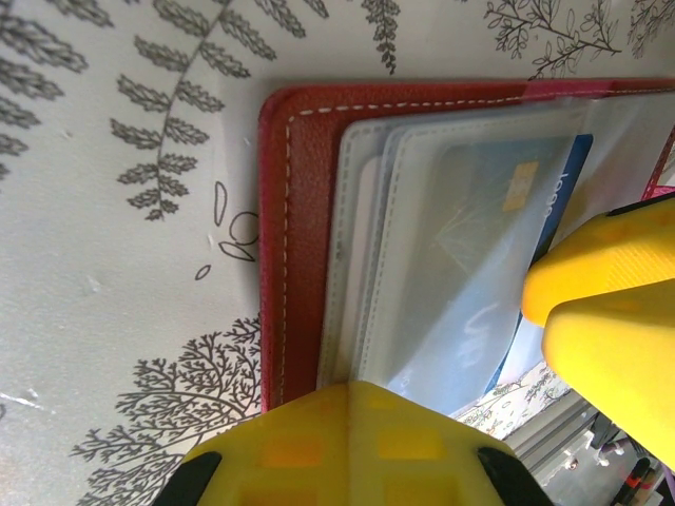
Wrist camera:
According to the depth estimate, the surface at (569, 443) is 304 mm from the camera.
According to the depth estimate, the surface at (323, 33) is 61 mm from the camera.
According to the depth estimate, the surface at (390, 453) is 71 mm from the camera.
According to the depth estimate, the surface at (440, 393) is 122 mm from the camera.
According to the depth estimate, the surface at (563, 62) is 99 mm from the camera.
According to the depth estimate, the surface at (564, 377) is 91 mm from the camera.
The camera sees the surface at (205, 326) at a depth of 72 mm.
